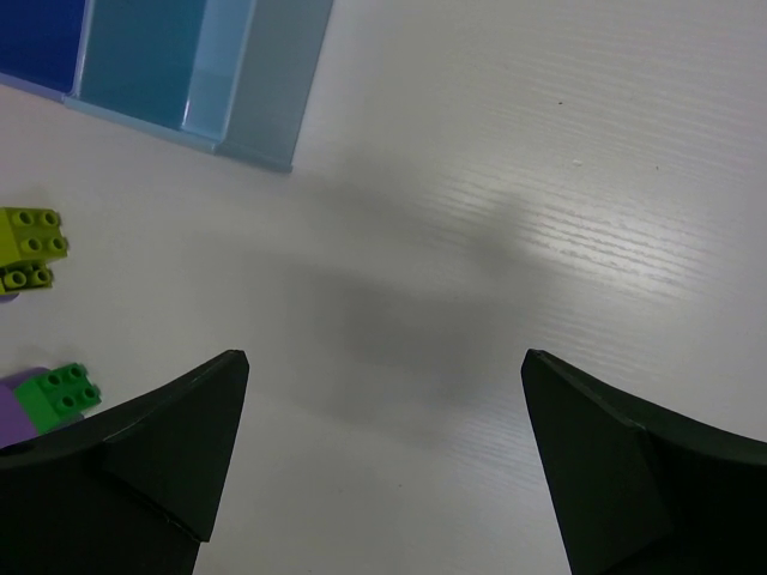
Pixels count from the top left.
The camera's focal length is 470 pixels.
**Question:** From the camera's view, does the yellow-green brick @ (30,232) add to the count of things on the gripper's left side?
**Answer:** yes

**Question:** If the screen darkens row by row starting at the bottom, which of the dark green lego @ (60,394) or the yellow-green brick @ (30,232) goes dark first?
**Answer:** the dark green lego

